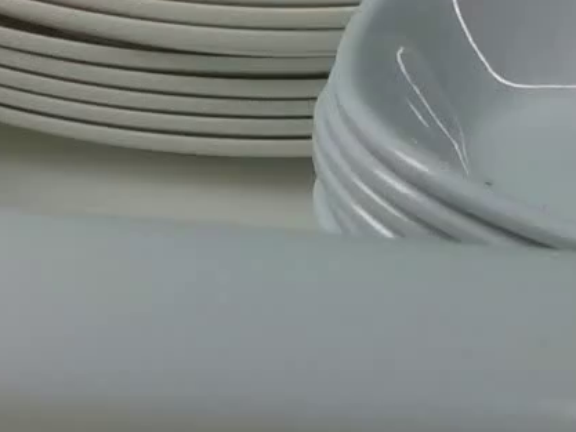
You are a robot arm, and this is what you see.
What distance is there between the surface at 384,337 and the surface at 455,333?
0.3 inches
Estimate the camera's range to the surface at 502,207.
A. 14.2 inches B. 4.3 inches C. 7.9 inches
C
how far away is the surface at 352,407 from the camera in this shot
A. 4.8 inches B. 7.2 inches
A
